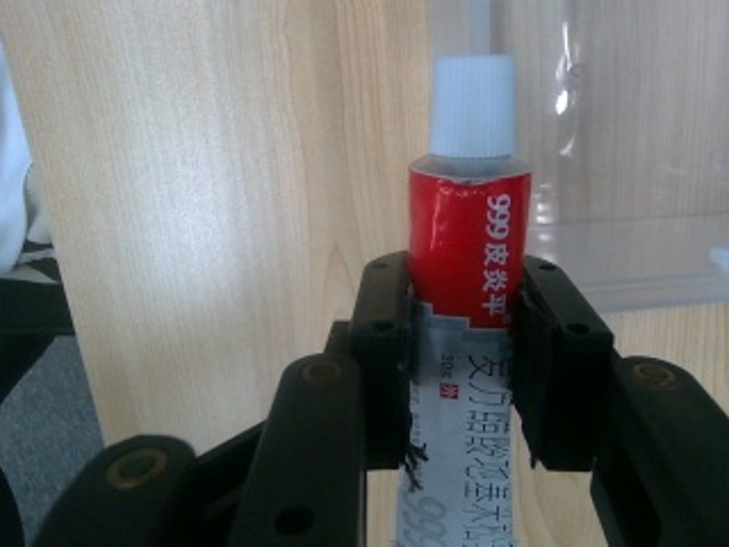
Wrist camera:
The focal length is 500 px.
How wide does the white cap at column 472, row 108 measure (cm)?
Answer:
Approximately 1.4 cm
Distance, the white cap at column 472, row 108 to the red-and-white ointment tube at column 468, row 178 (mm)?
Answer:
Approximately 12 mm
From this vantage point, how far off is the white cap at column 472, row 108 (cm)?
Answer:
Approximately 8.3 cm
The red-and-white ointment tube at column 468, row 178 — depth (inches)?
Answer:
Approximately 3.2 in
